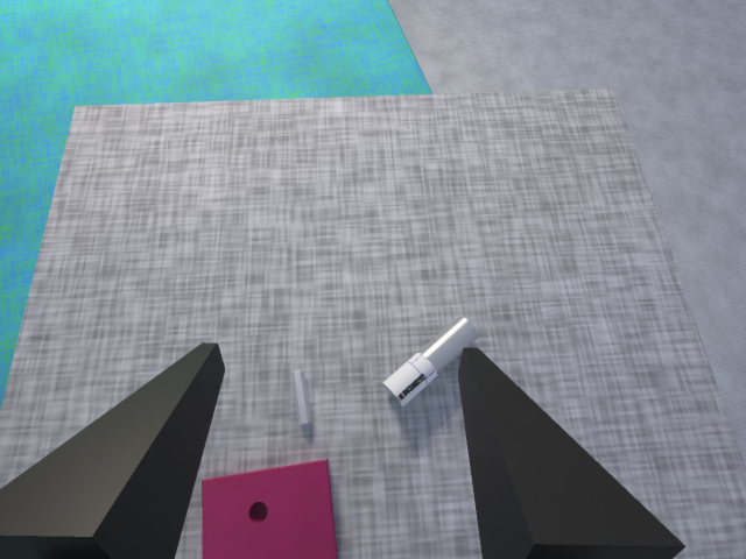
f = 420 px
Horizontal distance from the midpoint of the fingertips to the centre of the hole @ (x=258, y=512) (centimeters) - 8.1 cm
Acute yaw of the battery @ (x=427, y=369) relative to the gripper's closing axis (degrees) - 42°
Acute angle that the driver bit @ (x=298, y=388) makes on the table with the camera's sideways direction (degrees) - 78°
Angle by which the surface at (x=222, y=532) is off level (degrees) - 0°
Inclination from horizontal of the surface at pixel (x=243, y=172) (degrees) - 0°
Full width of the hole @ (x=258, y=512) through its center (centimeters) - 1.0 cm
